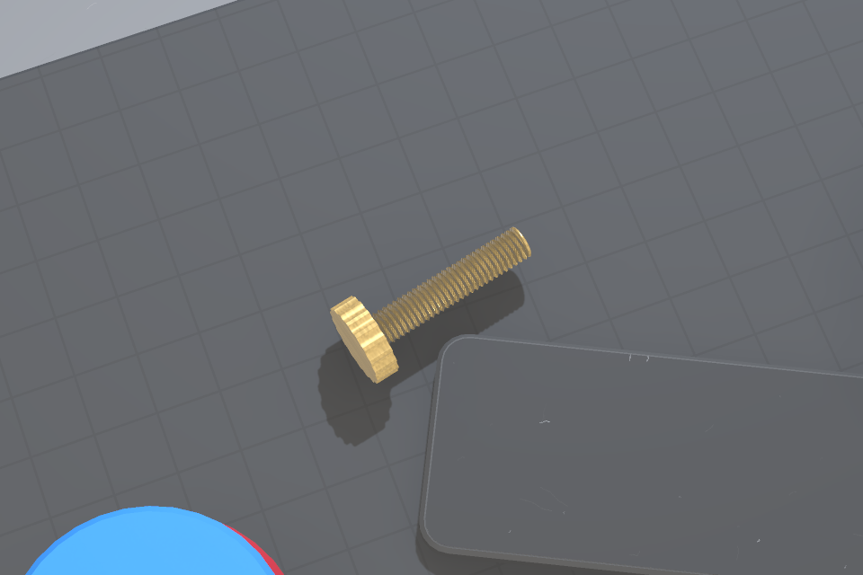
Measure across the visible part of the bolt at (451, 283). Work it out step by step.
Physical size ≈ 6.9 cm
Edges: (349, 349), (524, 238)
Size in the image = √((524 - 349)² + (349 - 238)²) = 207 px
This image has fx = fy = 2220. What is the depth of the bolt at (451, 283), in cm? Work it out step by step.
Distance = focal length · physical size / size in the image = 2220 · 6.9 / 207 = 74.0 cm
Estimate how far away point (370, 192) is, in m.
0.758
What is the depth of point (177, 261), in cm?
74.9
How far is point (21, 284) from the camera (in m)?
0.746
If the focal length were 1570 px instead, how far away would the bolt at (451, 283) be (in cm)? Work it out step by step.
Distance = focal length · physical size / size in the image = 1570 · 6.9 / 207 = 52.3 cm
